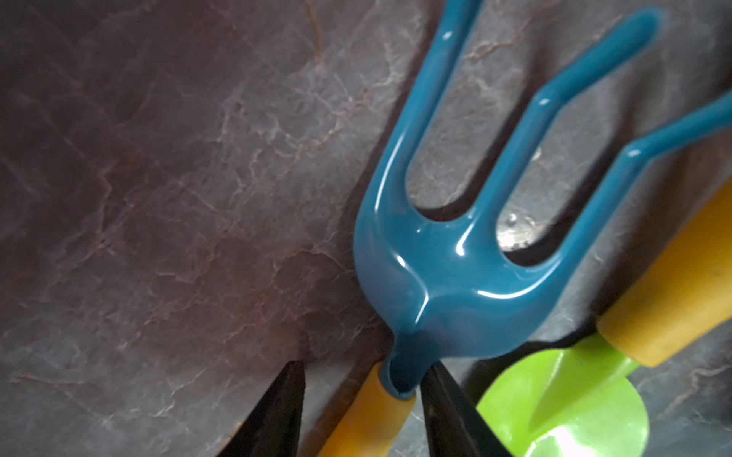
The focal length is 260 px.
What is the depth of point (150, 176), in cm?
8.1
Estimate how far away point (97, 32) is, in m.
0.07
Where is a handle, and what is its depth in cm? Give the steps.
Pixel: (370, 425)
Opposite edges: (348, 409), (395, 438)
Apparent size = sqrt((395 - 348)^2 + (438 - 409)^2) = 55 px
Real size: about 1.9 cm
Distance from the camera = focal length * real size / apparent size = 260 * 1.9 / 55 = 9.0 cm
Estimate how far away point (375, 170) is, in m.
0.08
